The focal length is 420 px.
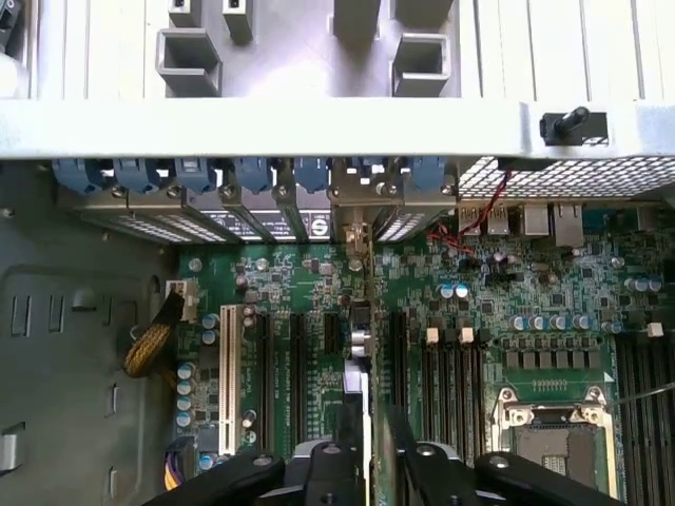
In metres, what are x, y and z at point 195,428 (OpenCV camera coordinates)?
(-0.085, 0.103, 0.249)

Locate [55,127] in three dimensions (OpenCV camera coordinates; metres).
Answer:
(-0.075, -0.035, 0.110)

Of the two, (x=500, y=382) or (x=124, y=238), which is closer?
(x=124, y=238)

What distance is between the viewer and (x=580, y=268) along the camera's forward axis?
26.6 centimetres

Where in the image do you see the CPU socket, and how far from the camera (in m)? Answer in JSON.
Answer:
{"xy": [554, 436], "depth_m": 0.253}

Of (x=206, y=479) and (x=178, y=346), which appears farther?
(x=178, y=346)

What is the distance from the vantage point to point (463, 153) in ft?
0.37

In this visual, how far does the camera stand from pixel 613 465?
254 millimetres

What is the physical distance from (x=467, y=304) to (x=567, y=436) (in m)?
0.10

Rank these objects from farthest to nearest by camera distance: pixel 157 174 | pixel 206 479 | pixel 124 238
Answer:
1. pixel 124 238
2. pixel 157 174
3. pixel 206 479

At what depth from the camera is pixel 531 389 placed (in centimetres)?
25.7

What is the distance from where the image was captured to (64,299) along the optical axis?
0.16 m

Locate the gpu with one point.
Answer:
(361, 364)

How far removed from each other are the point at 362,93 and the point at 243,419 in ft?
0.76

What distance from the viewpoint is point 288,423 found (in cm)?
25.2

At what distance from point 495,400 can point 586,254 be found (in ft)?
0.36

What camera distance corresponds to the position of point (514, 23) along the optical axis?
1.007 feet

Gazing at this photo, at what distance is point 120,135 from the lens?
4.35 inches

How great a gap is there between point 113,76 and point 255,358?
0.23 meters
